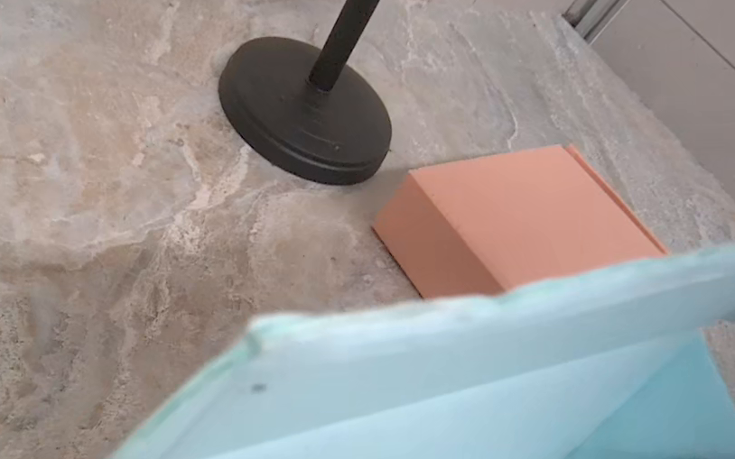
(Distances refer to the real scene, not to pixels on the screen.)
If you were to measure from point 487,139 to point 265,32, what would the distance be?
183 millimetres

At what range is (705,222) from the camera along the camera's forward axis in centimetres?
60.8

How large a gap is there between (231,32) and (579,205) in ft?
0.807

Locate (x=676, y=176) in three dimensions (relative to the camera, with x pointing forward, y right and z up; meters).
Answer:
(0.643, 0.246, 0.032)

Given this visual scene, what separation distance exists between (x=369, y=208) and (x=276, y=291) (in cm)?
10.4

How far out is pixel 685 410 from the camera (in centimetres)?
17.3

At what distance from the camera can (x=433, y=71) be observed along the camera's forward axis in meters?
0.554

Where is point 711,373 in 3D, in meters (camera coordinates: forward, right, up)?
(0.169, 0.076, -0.034)

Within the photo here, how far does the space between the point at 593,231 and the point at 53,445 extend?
0.325m

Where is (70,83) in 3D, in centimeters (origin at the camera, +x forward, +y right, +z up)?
(32.9, -16.6, 7.9)

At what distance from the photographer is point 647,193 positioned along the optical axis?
1.951 feet

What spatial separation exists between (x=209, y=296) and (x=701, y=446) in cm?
19.1

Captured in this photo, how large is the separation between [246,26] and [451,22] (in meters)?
0.236

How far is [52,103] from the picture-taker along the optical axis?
312mm

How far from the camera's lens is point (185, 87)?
37.9 centimetres

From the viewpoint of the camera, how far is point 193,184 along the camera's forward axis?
329 millimetres

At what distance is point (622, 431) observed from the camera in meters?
0.182

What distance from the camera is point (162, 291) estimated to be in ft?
0.888
